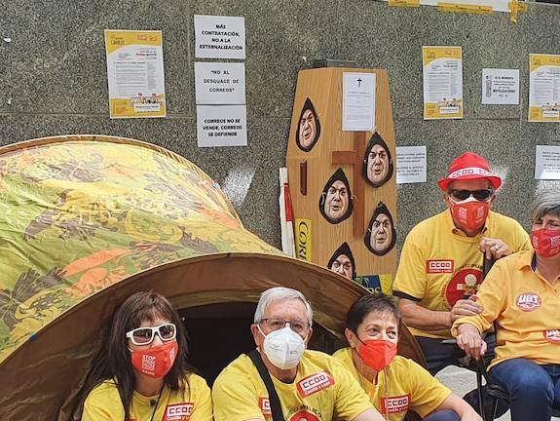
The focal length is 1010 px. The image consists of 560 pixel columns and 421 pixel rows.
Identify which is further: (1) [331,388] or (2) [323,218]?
(2) [323,218]

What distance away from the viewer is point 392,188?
635 cm

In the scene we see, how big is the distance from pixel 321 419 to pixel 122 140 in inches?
69.2

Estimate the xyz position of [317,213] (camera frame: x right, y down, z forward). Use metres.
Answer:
(0.23, 0.02, 6.23)

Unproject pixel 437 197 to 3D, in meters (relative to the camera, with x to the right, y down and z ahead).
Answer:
(1.11, -0.09, 7.12)

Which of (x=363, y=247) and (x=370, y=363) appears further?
(x=363, y=247)

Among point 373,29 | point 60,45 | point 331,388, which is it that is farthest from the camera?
point 373,29

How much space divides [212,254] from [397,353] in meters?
1.09

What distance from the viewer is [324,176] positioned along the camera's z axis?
6207 mm

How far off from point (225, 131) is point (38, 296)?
116 inches

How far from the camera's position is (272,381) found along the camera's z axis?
3.41 m

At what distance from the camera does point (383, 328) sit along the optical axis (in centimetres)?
368

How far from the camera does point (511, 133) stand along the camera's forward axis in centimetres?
754

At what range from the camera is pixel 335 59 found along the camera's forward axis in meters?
6.70

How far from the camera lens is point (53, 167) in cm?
417

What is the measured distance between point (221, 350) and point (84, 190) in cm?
93

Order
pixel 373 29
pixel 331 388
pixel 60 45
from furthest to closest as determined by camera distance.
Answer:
1. pixel 373 29
2. pixel 60 45
3. pixel 331 388

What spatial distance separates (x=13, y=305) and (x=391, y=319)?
135 cm

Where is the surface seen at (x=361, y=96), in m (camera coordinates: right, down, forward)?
(0.51, -0.71, 6.31)

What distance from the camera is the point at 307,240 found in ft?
20.6

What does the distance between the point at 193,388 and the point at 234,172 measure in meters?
3.05

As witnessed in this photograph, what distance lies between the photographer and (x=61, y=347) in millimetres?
3420

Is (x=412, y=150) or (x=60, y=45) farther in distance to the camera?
(x=412, y=150)
